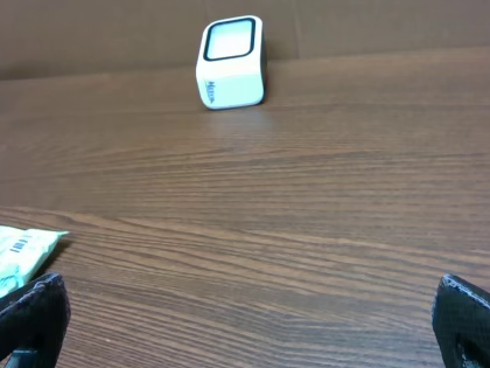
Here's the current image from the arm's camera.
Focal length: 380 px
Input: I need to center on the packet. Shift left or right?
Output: Left.
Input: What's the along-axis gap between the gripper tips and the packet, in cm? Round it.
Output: 19 cm.
